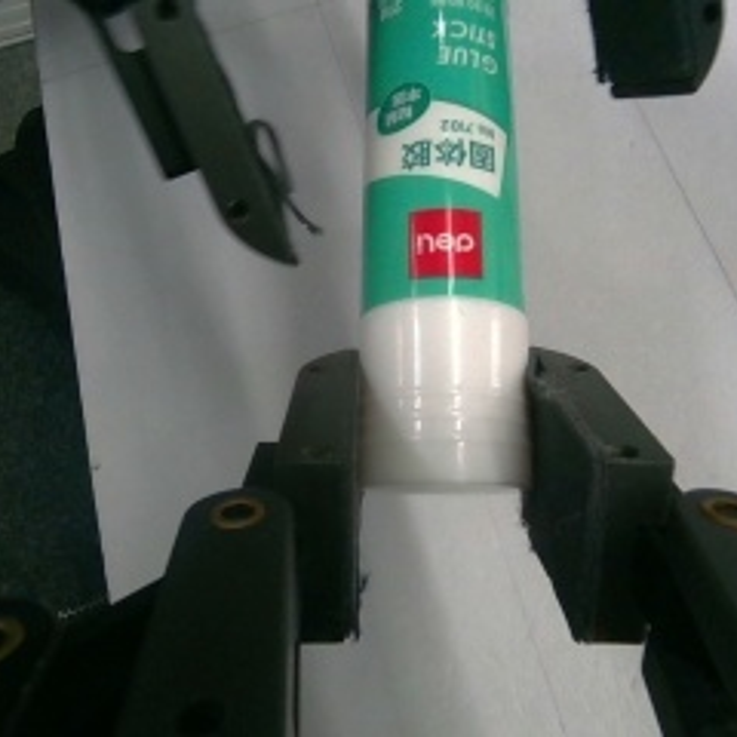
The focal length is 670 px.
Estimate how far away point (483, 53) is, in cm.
9.0
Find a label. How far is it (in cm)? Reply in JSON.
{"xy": [440, 127], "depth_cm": 8.5}
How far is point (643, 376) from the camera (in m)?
0.195
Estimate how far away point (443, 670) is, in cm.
17.5
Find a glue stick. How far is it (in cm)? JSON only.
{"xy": [443, 327], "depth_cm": 7.9}
